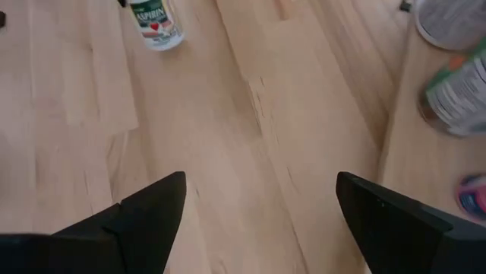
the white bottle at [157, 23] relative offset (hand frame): 0.101 m to the left, 0.079 m up, 0.192 m forward
